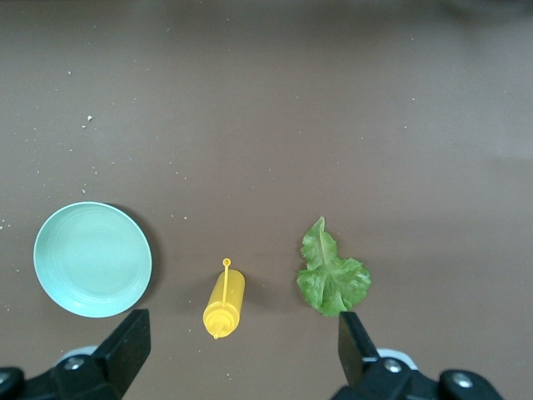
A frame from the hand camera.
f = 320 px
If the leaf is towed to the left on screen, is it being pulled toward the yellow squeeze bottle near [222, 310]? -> yes
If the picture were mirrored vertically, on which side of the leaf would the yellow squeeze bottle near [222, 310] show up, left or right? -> left
